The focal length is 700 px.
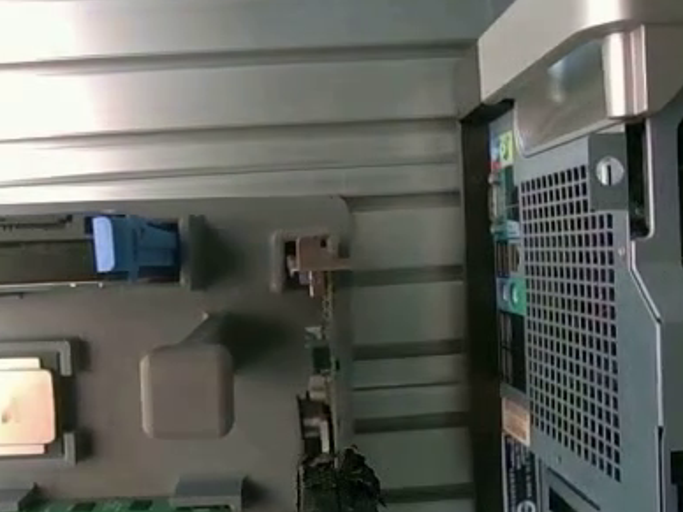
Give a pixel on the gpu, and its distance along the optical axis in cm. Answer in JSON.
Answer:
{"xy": [317, 377], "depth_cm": 29.5}

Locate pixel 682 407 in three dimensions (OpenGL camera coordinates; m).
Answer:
(0.101, -0.045, -0.210)

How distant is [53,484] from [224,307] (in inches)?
5.11

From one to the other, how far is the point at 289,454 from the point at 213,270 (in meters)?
0.106

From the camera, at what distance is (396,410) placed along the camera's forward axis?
0.374 metres

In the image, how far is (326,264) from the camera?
0.800 ft

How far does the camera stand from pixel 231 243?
1.184ft

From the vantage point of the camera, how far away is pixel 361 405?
0.373 metres

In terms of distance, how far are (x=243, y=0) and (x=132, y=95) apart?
77 mm

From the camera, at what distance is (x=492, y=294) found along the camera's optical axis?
1.179 ft

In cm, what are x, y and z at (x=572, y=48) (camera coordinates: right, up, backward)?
(7.6, 6.9, -23.5)

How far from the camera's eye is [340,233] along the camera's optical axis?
1.202ft

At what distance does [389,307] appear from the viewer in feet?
1.227

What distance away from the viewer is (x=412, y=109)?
374mm

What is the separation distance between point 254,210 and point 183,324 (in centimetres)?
7.0

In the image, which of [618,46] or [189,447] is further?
[189,447]

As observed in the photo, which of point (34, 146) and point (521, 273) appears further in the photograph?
point (34, 146)

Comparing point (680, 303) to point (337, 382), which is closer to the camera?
point (680, 303)
